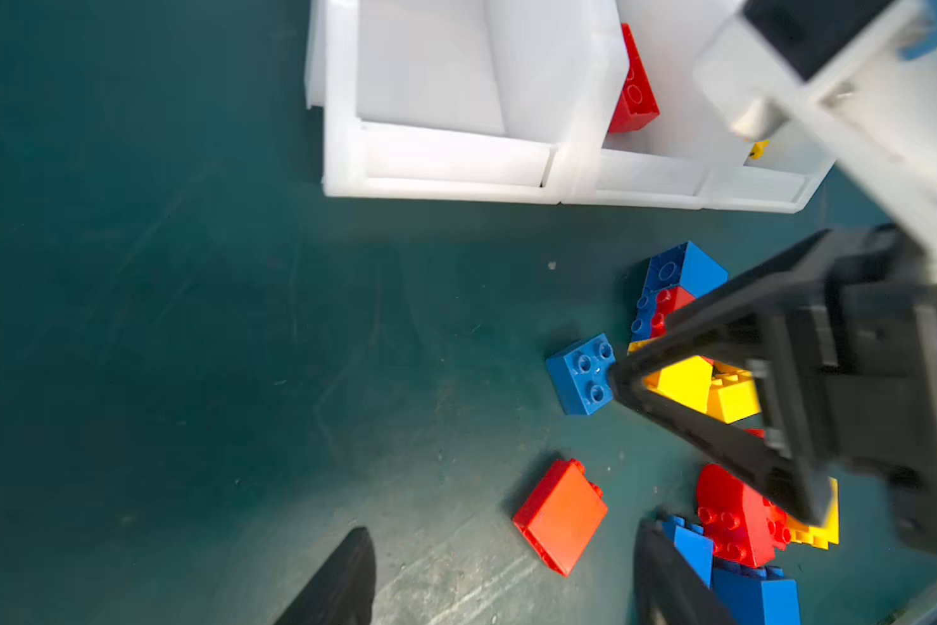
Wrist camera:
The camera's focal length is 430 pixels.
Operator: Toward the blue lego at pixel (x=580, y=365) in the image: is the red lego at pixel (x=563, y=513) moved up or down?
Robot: up
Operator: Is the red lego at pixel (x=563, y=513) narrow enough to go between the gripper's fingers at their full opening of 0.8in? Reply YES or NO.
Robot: NO
